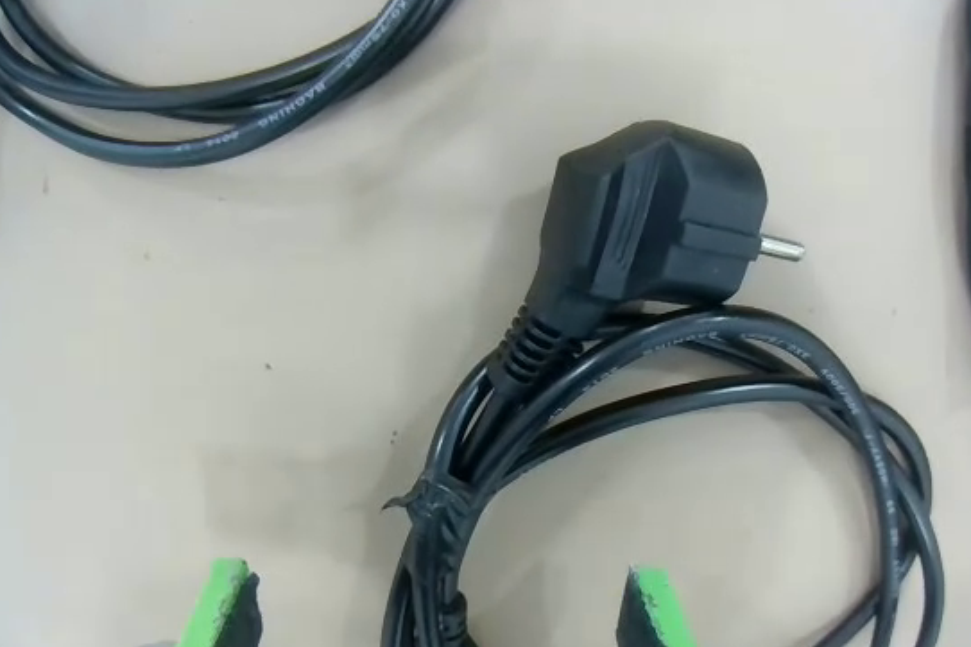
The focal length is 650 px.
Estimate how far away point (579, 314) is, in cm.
12.7
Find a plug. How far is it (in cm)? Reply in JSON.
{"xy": [653, 219], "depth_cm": 11.5}
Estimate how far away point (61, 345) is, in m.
0.16
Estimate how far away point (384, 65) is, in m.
0.13
